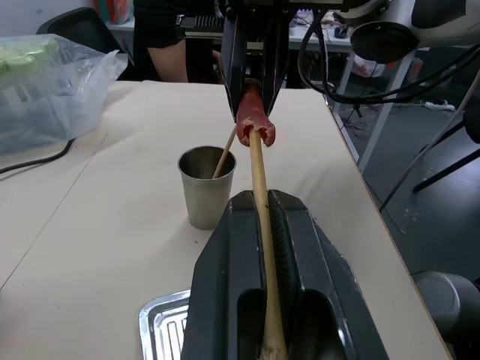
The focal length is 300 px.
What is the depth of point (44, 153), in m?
0.458
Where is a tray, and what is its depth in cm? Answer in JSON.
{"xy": [162, 318], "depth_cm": 25.5}
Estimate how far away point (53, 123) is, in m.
0.461
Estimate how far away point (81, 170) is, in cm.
43.1
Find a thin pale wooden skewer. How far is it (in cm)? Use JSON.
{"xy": [274, 348], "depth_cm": 6.5}
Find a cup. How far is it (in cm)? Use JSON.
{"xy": [207, 194], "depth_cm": 30.3}
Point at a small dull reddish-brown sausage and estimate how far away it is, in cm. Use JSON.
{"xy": [250, 114], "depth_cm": 13.4}
